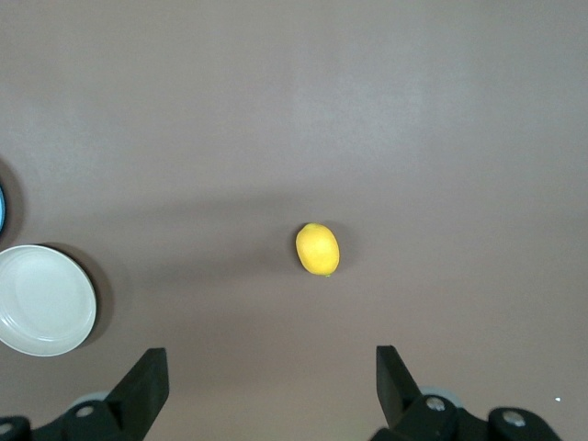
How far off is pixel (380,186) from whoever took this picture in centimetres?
57 cm
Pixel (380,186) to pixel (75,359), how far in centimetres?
63 cm
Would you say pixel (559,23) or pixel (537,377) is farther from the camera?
Pixel (537,377)
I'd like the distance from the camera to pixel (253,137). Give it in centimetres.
56 cm
